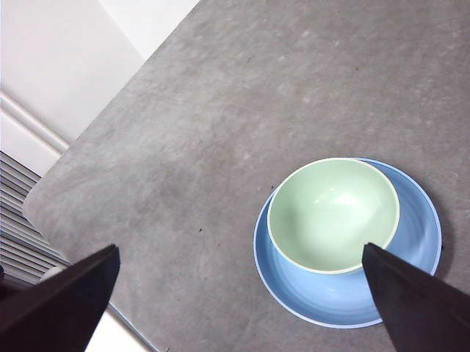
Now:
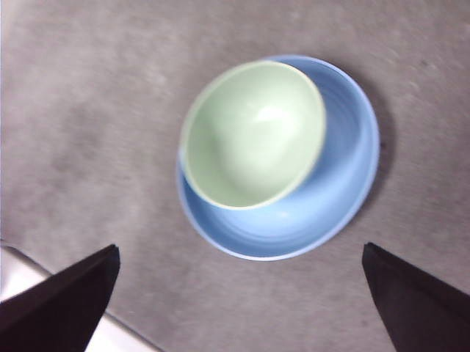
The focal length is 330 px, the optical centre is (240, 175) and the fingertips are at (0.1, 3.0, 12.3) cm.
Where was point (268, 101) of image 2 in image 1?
[346, 190]
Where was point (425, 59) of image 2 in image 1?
out of view
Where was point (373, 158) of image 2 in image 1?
[437, 256]
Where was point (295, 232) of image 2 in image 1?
[355, 309]
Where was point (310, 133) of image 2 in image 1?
[379, 224]
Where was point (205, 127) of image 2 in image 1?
[286, 198]
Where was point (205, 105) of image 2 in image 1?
[290, 181]
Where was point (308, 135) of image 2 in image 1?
[377, 225]
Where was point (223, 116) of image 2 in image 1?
[303, 194]
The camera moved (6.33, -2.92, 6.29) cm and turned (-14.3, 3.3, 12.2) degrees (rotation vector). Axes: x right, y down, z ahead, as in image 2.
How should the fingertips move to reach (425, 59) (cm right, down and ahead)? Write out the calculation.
Same point in image 1: out of view, so can't triangulate
Depth by eye ≈ 29.2 cm
Right of the camera ≈ 16.2 cm
Down from the camera ≈ -10.2 cm
Offset = (right, down, depth) - fingertips = (16.2, -10.2, 29.2) - (0.1, 3.0, 12.3) = (16.1, -13.2, 16.9) cm
Would the fingertips close on that exact spot? no
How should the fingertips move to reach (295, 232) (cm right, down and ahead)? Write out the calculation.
Same point in image 1: (355, 309)
Lens distortion: small
Without the rotation = (355, 309) rotated by (14.3, -3.3, -12.2) degrees = (344, 196)
Disparity in x = 344 - 295 = 49 px
Pixels from centre = 344 - 240 = 104 px
Depth = (focal length × move right - pixels from centre × move ahead) / disparity = (330 × 6.33 - 104 × 6.29) / 49 = (2088.9 - 654.16) / 49 = 1434.74 / 49 = 29.3 cm
Right of the camera = (x - centre x) × depth / focal length = (295 - 240) × 29.3 / 330 = 4.9 cm
Down from the camera = (y - centre y) × depth / focal length = (232 - 175) × 29.3 / 330 = 5.1 cm
Offset = (right, down, depth) - fingertips = (4.9, 5.1, 29.3) - (0.1, 3.0, 12.3) = (4.8, 2.1, 17.0) cm
Would the fingertips close on that exact spot? no
